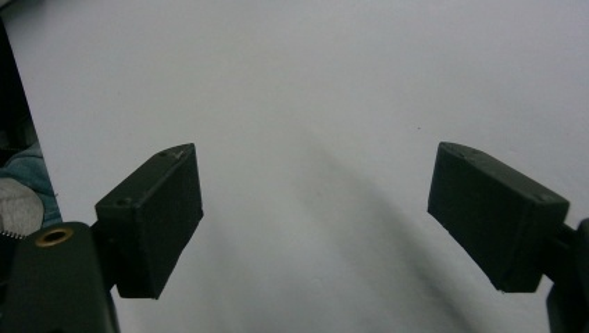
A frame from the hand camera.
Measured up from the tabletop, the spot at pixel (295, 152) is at 0.0 cm.
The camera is 13.7 cm above the tabletop.
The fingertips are 3.4 cm off the tabletop.
